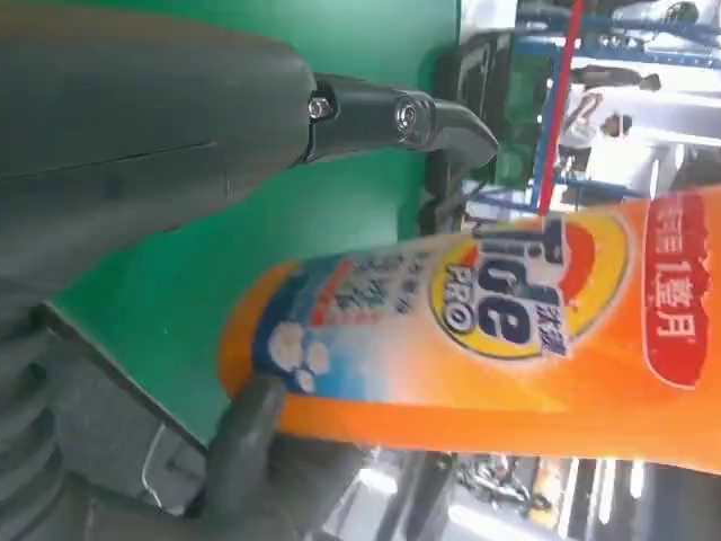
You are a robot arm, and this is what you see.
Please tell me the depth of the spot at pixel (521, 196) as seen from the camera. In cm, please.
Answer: 286.1 centimeters.
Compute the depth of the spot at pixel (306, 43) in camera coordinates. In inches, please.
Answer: About 17.7 inches from the camera.
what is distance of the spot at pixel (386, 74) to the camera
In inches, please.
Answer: Estimated at 25.2 inches.
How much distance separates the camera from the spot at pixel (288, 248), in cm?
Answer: Close to 51.8 centimeters.
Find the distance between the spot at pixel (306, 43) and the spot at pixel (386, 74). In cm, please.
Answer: Just about 21.3 centimeters.
